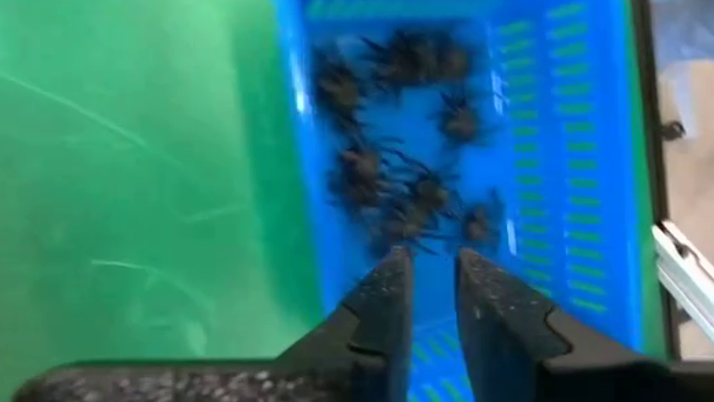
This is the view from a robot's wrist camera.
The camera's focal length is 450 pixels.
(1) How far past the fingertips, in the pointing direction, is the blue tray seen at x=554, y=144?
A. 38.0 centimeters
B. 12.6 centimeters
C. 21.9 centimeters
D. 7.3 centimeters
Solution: D.
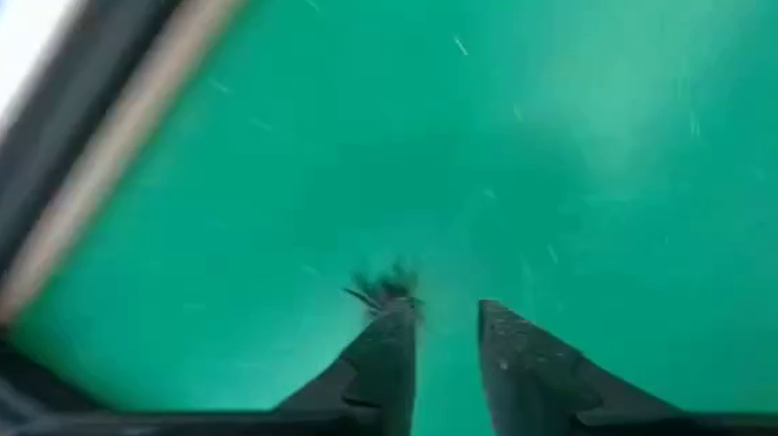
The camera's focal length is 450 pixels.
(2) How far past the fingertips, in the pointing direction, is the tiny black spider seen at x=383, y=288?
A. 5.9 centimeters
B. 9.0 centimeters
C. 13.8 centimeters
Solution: A.
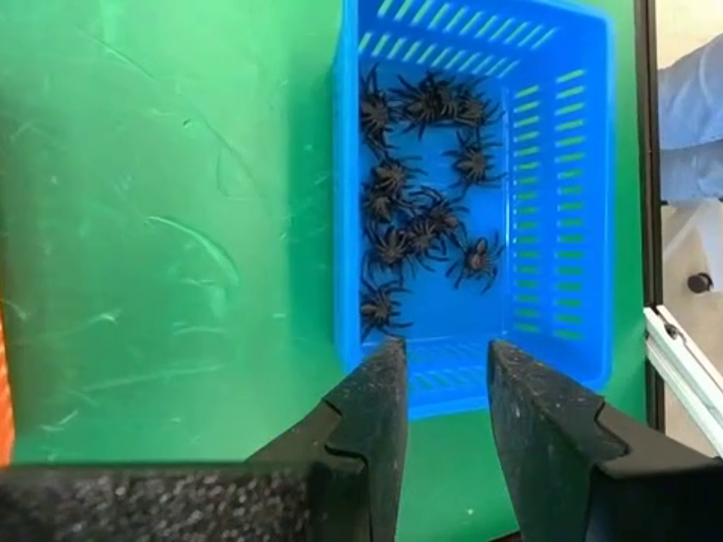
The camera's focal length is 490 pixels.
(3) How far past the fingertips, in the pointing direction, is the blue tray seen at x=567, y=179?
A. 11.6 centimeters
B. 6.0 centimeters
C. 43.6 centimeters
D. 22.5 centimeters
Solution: A.
